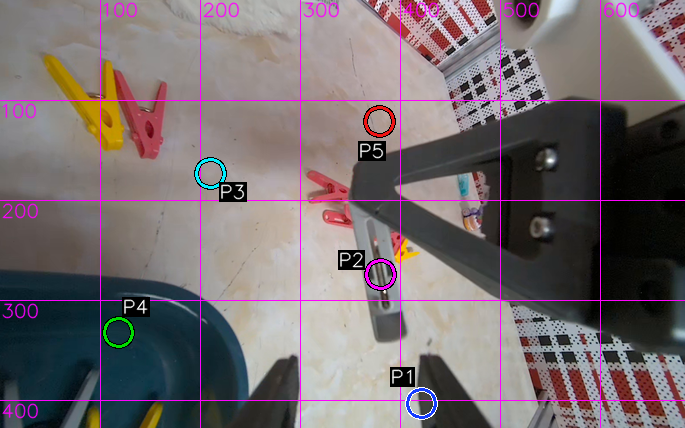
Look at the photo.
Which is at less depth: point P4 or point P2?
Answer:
Point P2 is closer.
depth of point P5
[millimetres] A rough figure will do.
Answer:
Depth: 420 millimetres.
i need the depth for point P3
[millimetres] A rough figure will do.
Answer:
About 225 millimetres from the camera.
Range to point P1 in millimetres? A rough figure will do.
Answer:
Estimated at 91 millimetres.
